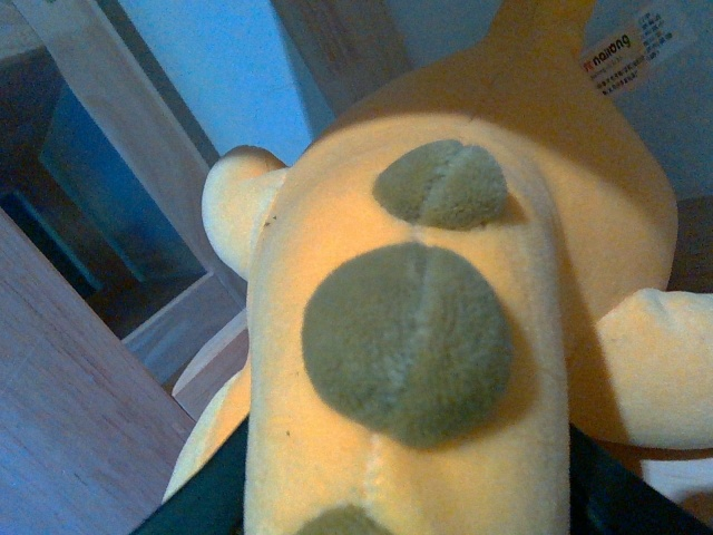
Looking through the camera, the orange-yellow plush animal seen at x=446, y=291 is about 58 mm away.
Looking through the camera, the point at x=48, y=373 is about 161 mm away.
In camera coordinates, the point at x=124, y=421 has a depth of 174 mm.
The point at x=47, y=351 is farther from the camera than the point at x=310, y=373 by 101 mm.
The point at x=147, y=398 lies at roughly 179 mm from the camera.
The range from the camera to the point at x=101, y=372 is 170 mm.
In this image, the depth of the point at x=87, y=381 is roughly 167 mm.
